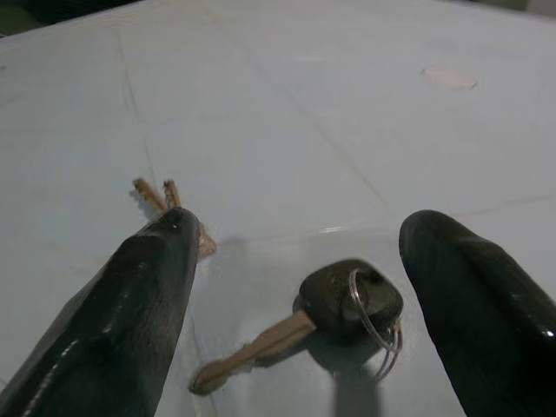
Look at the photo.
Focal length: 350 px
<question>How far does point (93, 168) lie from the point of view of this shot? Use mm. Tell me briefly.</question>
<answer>The estimated depth of point (93, 168) from the camera is 172 mm.</answer>
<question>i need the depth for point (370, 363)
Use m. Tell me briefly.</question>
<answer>Along the camera's viewing axis, point (370, 363) is 0.11 m out.</answer>
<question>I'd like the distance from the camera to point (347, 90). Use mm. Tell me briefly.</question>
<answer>The distance between the lens and point (347, 90) is 266 mm.</answer>
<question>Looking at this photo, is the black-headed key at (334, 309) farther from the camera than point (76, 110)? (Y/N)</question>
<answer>N</answer>
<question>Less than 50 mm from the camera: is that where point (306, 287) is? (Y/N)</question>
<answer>N</answer>
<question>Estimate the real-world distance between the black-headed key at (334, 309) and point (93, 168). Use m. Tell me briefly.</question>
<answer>Measured in 3D, the distance from the black-headed key at (334, 309) to point (93, 168) is 0.13 m.</answer>
